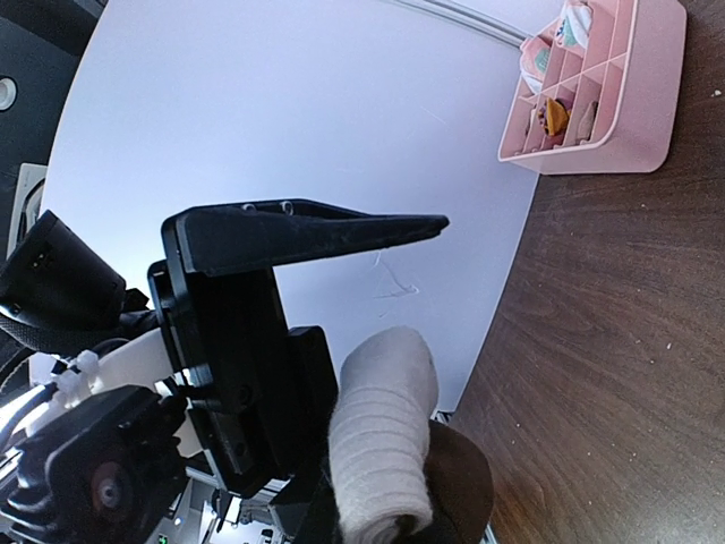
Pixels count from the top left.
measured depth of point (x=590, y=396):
32.4 cm
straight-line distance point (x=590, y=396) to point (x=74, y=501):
39.9 cm
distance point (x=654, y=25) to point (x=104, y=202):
88.4 cm
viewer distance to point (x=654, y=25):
25.6 cm
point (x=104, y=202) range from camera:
61.8 cm
